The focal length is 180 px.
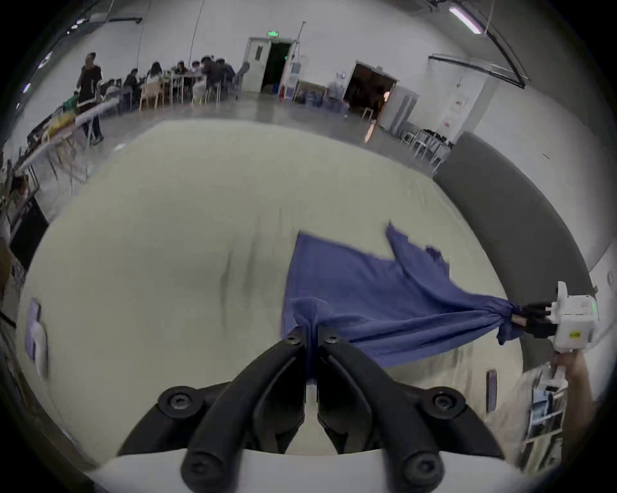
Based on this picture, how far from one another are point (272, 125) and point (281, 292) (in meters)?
0.969

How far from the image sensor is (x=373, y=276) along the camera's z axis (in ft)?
1.268

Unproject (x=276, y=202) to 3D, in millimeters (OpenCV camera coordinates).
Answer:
(-85, -116, 463)

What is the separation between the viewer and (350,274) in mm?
378

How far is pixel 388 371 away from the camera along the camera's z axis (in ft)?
0.876

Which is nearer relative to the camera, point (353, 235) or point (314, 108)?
point (353, 235)

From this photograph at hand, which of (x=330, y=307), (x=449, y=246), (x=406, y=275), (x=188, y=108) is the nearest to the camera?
(x=330, y=307)

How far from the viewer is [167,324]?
22.0cm

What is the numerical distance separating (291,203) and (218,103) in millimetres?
4537

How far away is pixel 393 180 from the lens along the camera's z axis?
32.21 inches

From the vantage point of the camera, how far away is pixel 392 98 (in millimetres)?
4520

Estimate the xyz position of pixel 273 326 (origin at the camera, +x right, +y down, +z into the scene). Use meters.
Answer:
(-0.057, 0.129, 0.276)

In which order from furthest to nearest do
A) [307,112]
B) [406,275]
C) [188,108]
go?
1. [307,112]
2. [188,108]
3. [406,275]

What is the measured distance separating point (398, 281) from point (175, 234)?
51.1 centimetres

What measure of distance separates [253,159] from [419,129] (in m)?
6.475

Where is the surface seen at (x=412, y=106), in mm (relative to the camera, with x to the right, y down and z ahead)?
(3400, -4637, 4185)

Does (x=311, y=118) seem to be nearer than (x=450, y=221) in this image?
No

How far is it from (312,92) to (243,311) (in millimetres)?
6390

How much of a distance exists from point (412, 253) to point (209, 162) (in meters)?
0.699

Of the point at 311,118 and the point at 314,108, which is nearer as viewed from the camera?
the point at 311,118

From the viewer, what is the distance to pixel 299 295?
32.1 cm

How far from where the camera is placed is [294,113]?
3.456 metres

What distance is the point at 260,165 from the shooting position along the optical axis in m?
0.565
